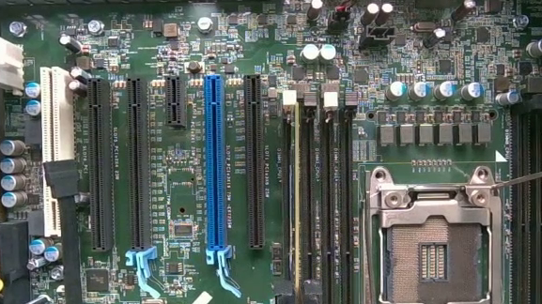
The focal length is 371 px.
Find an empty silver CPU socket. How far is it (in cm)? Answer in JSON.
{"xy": [434, 252], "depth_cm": 19.9}
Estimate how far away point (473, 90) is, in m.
0.19
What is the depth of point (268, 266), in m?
0.20
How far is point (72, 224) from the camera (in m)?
0.19
